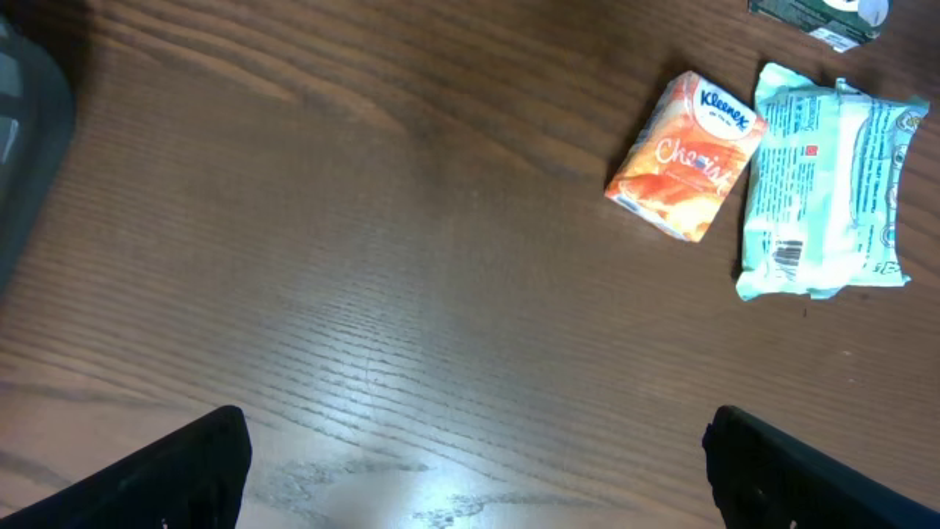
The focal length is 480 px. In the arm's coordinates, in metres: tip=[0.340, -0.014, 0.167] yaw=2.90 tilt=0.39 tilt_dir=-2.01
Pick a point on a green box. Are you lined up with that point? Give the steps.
Green box: at (843, 22)
Spot straight below the gripper: (445, 303)
Offset right in the image ≈ 0.206 m
Offset up in the image ≈ 0.154 m
Image right, in the arm's axes = (cos(yaw), sin(yaw)) = (cos(2.90), sin(2.90)) = (-0.971, 0.239)
Image up, in the arm's axes = (-sin(yaw), cos(yaw)) = (-0.239, -0.971)
Move = offset right × image right + offset up × image up = 0.206 × (-0.971, 0.239) + 0.154 × (-0.239, -0.971) = (-0.237, -0.100) m
Goal = tip + move = (0.340, -0.014) + (-0.237, -0.100) = (0.103, -0.114) m
Distance to move = √((-0.237)² + (-0.100)²) = 0.257 m
Lined up (within 0.02 m)? 0.257 ≥ 0.02, so no
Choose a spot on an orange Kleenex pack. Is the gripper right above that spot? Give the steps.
Orange Kleenex pack: at (673, 181)
Spot straight below the gripper: (445, 303)
Offset right in the image ≈ 0.114 m
Offset up in the image ≈ 0.068 m
Image right, in the arm's axes = (cos(yaw), sin(yaw)) = (cos(2.90), sin(2.90)) = (-0.971, 0.239)
Image up, in the arm's axes = (-sin(yaw), cos(yaw)) = (-0.239, -0.971)
Move = offset right × image right + offset up × image up = 0.114 × (-0.971, 0.239) + 0.068 × (-0.239, -0.971) = (-0.127, -0.039) m
Goal = tip + move = (0.340, -0.014) + (-0.127, -0.039) = (0.213, -0.053) m
Distance to move = √((-0.127)² + (-0.039)²) = 0.133 m
Lined up (within 0.02 m)? 0.133 ≥ 0.02, so no
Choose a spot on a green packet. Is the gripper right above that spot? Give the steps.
Green packet: at (820, 213)
Spot straight below the gripper: (445, 303)
Offset right in the image ≈ 0.190 m
Offset up in the image ≈ 0.053 m
Image right, in the arm's axes = (cos(yaw), sin(yaw)) = (cos(2.90), sin(2.90)) = (-0.971, 0.239)
Image up, in the arm's axes = (-sin(yaw), cos(yaw)) = (-0.239, -0.971)
Move = offset right × image right + offset up × image up = 0.190 × (-0.971, 0.239) + 0.053 × (-0.239, -0.971) = (-0.197, -0.006) m
Goal = tip + move = (0.340, -0.014) + (-0.197, -0.006) = (0.143, -0.020) m
Distance to move = √((-0.197)² + (-0.006)²) = 0.197 m
Lined up (within 0.02 m)? 0.197 ≥ 0.02, so no
